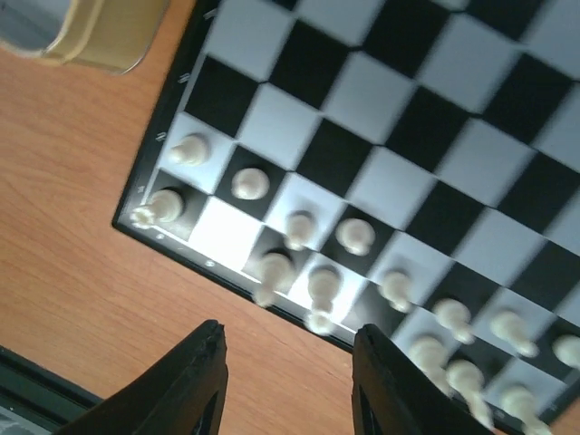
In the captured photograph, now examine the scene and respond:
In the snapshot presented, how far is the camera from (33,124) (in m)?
0.205

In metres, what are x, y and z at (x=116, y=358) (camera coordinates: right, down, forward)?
(-0.122, 0.100, 0.247)

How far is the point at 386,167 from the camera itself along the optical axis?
17.3 cm

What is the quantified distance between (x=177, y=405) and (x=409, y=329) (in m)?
0.165

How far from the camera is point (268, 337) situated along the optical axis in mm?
228

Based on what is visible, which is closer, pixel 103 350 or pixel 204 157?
pixel 204 157

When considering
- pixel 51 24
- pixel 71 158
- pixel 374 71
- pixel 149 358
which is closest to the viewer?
pixel 374 71

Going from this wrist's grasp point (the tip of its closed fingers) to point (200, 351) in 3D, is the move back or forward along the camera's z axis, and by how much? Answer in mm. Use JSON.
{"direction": "back", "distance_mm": 24}

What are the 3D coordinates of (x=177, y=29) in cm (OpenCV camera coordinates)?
(-5.8, -9.6, 18.1)

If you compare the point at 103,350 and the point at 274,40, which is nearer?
the point at 274,40

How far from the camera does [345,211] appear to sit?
0.181 meters

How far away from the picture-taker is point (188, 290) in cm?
22.5

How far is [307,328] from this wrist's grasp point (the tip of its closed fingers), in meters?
0.114

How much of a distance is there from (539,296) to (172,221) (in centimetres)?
19.9

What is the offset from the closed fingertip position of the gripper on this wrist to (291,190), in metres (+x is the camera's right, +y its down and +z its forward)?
(-0.001, -0.045, 0.086)

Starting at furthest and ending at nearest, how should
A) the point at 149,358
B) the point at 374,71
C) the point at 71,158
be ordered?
the point at 149,358, the point at 71,158, the point at 374,71

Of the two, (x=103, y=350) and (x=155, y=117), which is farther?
(x=103, y=350)

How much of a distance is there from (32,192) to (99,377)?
13.8 centimetres

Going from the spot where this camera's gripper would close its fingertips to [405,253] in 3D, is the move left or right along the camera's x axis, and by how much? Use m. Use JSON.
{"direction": "right", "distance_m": 0.059}

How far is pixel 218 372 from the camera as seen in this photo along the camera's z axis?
0.088 metres

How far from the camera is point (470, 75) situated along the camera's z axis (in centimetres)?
15.8

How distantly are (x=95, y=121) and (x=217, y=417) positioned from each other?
17.9cm

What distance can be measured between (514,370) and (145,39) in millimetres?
267

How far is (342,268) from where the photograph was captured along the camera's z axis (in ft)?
0.625

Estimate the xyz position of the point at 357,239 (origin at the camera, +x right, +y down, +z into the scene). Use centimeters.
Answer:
(3.4, 1.2, 17.9)

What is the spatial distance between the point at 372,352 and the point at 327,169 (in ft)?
0.372

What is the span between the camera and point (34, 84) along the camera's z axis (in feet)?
0.651
